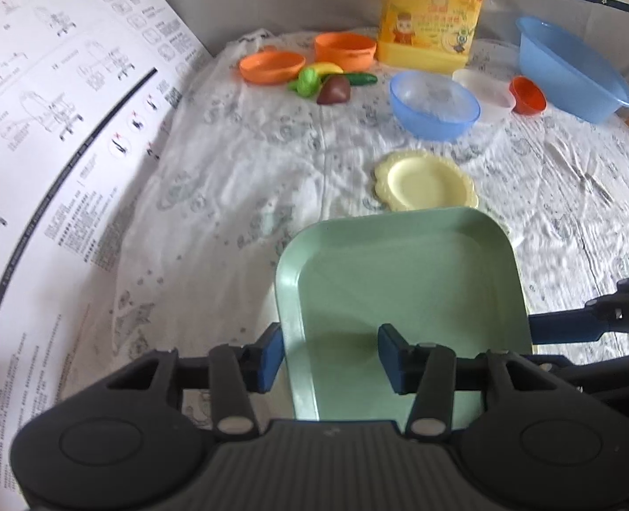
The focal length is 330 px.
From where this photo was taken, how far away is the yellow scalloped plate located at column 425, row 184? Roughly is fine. about 29cm
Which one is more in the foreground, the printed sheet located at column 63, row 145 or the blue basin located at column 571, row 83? the printed sheet
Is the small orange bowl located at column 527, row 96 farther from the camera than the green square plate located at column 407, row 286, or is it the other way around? the small orange bowl
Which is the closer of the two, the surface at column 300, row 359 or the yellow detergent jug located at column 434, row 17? the surface at column 300, row 359
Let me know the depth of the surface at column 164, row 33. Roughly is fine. about 44cm
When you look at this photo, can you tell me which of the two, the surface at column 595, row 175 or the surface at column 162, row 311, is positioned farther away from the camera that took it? the surface at column 595, row 175
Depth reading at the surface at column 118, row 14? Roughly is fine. about 34cm
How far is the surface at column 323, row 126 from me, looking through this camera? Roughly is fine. about 34cm
